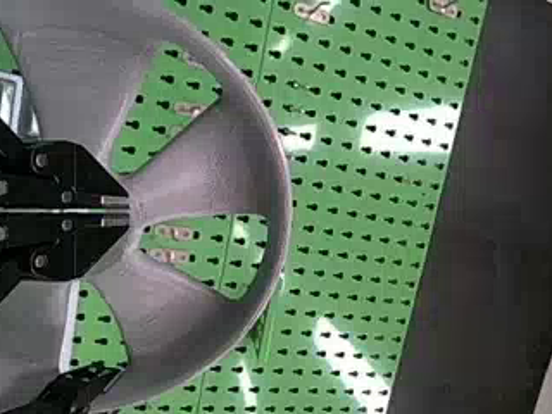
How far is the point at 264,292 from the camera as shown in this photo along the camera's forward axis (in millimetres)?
286

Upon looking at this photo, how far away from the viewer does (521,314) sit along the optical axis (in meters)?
1.128

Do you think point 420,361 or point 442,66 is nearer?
point 442,66

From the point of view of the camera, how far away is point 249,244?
0.814 m

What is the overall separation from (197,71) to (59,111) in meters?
0.541

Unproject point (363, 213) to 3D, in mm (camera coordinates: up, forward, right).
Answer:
(-14, 869, 204)

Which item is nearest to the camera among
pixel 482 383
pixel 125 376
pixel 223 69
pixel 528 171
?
pixel 223 69

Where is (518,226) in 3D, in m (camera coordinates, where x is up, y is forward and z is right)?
(-0.057, 1.067, 0.702)

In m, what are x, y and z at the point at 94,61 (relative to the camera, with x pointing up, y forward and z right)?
(0.093, 0.238, -0.117)

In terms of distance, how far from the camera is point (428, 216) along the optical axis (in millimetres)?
914

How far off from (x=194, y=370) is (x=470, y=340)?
3.505ft

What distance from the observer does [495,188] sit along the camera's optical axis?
102.4cm

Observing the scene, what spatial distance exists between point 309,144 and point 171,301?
585 millimetres

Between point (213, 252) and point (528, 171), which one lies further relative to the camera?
point (528, 171)

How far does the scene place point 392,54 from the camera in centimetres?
82.7

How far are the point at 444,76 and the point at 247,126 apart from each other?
2.521 feet

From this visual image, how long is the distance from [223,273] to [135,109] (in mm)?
379

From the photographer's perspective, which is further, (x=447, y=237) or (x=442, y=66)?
(x=447, y=237)

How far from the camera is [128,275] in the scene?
268 mm

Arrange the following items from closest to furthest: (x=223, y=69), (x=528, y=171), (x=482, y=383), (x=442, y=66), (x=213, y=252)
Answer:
(x=223, y=69) → (x=213, y=252) → (x=442, y=66) → (x=528, y=171) → (x=482, y=383)

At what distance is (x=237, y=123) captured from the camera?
10.61 inches

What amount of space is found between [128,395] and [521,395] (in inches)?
53.60

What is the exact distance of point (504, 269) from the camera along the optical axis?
1082mm
